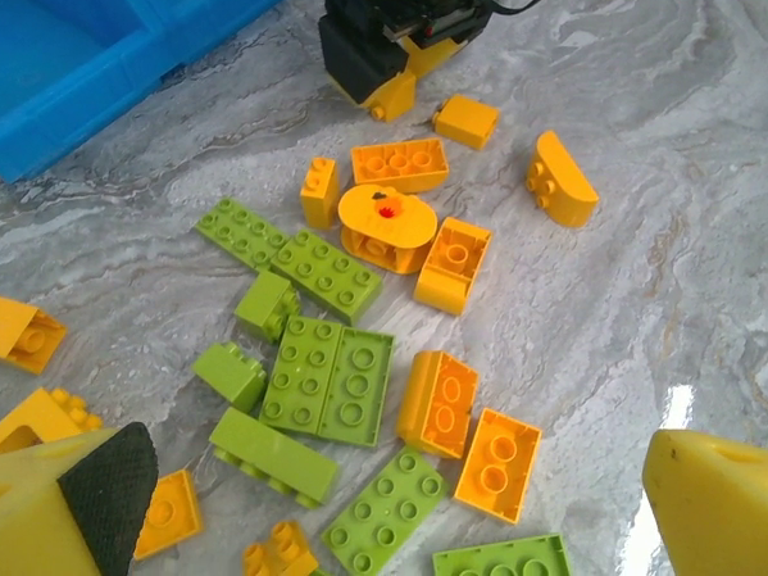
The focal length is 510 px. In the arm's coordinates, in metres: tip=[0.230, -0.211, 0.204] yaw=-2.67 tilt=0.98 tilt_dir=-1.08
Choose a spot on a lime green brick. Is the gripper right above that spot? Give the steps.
Lime green brick: at (257, 448)
Going straight down, the gripper lands at: (404, 526)
Gap right in the image ≈ -0.072 m
Gap up in the image ≈ 0.032 m
Image right, in the arm's axes = (cos(yaw), sin(yaw)) = (cos(-2.67), sin(-2.67)) = (-0.891, -0.454)
Image up, in the arm's axes = (-sin(yaw), cos(yaw)) = (0.454, -0.891)
Move = gap right × image right + gap up × image up = -0.072 × (-0.891, -0.454) + 0.032 × (0.454, -0.891) = (0.079, 0.004) m
New position = tip + move = (0.230, -0.211) + (0.079, 0.004) = (0.309, -0.207) m
Length of the move = √(0.079² + 0.004²) = 0.079 m
Lined up (within 0.02 m)? 0.079 ≥ 0.02, so no
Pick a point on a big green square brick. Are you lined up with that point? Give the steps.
Big green square brick: at (266, 309)
Going straight down, the gripper lands at: (404, 526)
Gap right in the image ≈ -0.077 m
Gap up in the image ≈ 0.107 m
Image right, in the arm's axes = (cos(yaw), sin(yaw)) = (cos(-2.67), sin(-2.67)) = (-0.891, -0.454)
Image up, in the arm's axes = (-sin(yaw), cos(yaw)) = (0.454, -0.891)
Move = gap right × image right + gap up × image up = -0.077 × (-0.891, -0.454) + 0.107 × (0.454, -0.891) = (0.117, -0.060) m
New position = tip + move = (0.230, -0.211) + (0.117, -0.060) = (0.347, -0.271) m
Length of the move = √(0.117² + (-0.060)²) = 0.131 m
Lined up (within 0.02 m)? 0.131 ≥ 0.02, so no
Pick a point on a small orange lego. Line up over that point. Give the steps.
Small orange lego: at (12, 331)
Going straight down, the gripper lands at: (404, 526)
Gap right in the image ≈ -0.217 m
Gap up in the image ≈ 0.093 m
Image right, in the arm's axes = (cos(yaw), sin(yaw)) = (cos(-2.67), sin(-2.67)) = (-0.891, -0.454)
Image up, in the arm's axes = (-sin(yaw), cos(yaw)) = (0.454, -0.891)
Move = gap right × image right + gap up × image up = -0.217 × (-0.891, -0.454) + 0.093 × (0.454, -0.891) = (0.236, 0.016) m
New position = tip + move = (0.230, -0.211) + (0.236, 0.016) = (0.466, -0.195) m
Length of the move = √(0.236² + 0.016²) = 0.237 m
Lined up before moving (within 0.02 m)? 0.237 ≥ 0.02, so no
